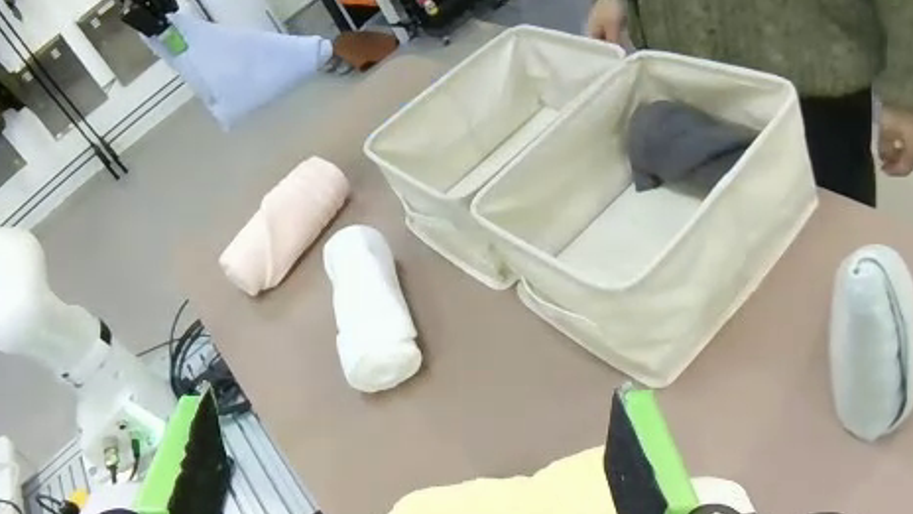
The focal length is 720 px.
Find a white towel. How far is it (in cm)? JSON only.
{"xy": [380, 353], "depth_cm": 71.6}
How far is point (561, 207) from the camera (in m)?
0.759
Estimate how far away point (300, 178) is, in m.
1.030
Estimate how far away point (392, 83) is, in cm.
127.2
